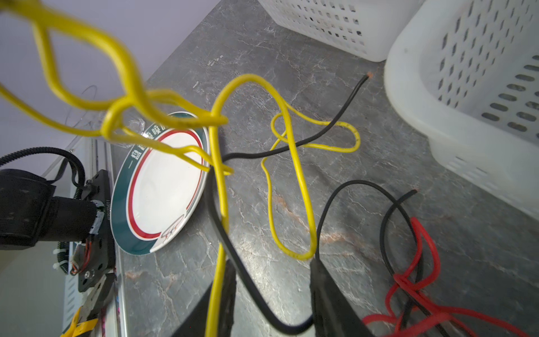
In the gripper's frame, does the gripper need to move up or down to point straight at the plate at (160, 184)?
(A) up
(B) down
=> B
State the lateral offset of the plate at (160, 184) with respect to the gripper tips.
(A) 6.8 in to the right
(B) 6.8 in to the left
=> B
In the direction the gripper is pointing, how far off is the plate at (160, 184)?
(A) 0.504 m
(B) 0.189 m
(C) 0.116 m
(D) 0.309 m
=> B
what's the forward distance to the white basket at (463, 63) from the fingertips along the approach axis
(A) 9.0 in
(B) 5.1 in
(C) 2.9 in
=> C
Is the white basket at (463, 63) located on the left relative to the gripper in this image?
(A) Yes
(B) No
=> B
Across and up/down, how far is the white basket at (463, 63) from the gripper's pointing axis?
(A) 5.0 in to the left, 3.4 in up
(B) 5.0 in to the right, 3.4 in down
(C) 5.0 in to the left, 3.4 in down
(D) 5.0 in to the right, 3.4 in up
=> D
